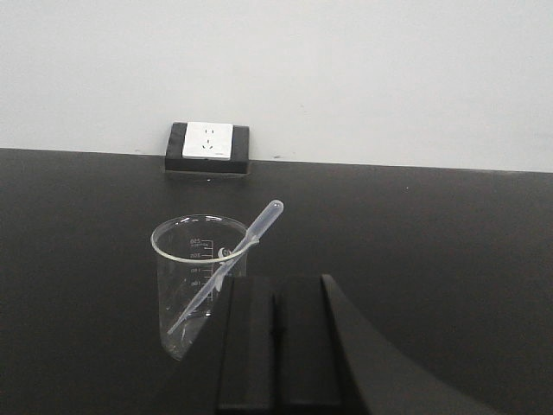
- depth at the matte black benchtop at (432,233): 58.4 cm.
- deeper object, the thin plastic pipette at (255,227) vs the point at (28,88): The point at (28,88).
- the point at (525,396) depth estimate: 32.5 cm.
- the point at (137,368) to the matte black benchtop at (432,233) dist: 41.6 cm.
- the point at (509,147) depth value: 85.6 cm.
